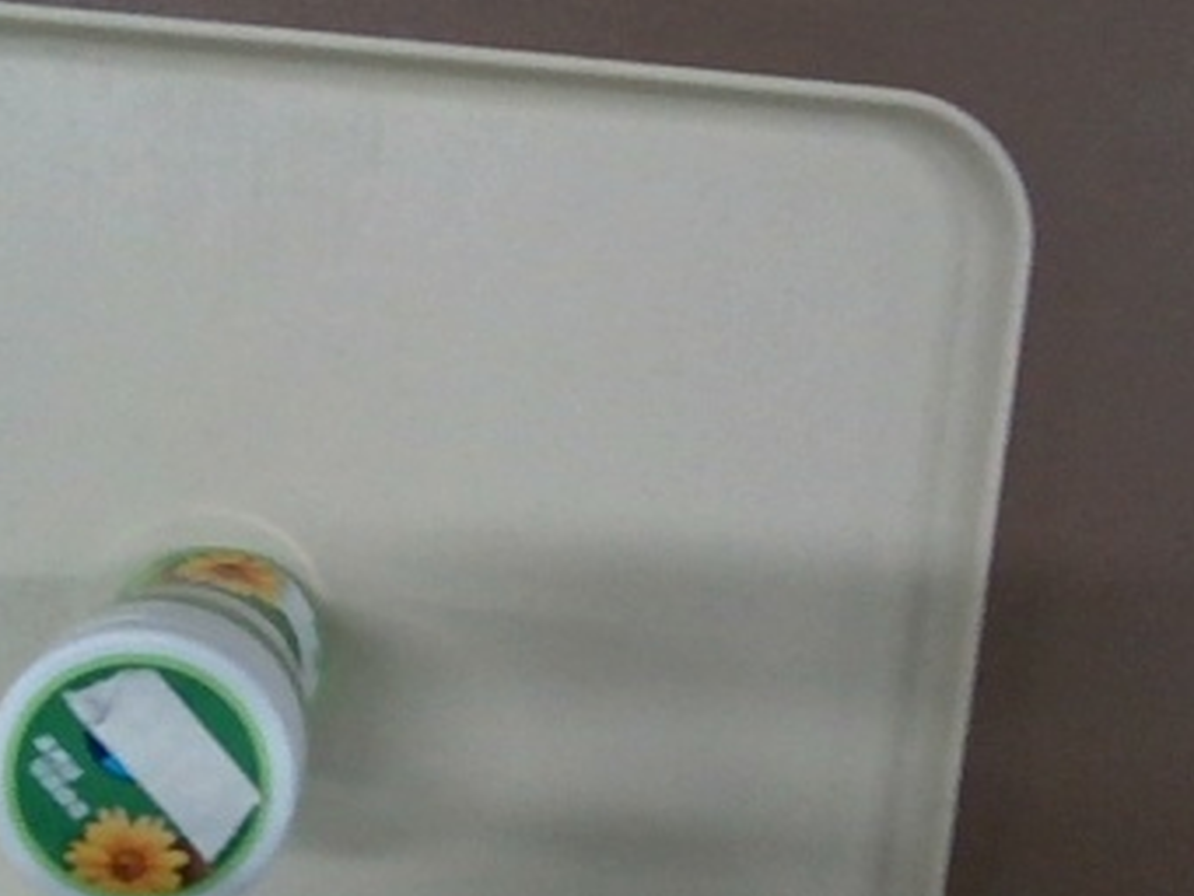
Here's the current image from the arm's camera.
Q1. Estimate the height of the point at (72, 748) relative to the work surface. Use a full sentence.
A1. Measured up from the work surface, the point at (72, 748) is at 83 mm.

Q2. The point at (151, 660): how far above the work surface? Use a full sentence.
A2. Measured up from the work surface, the point at (151, 660) is at 83 mm.

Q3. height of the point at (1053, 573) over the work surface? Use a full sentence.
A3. Measured up from the work surface, the point at (1053, 573) is at 0 mm.

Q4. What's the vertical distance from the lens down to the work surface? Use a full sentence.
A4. The camera is 312 mm above the work surface.

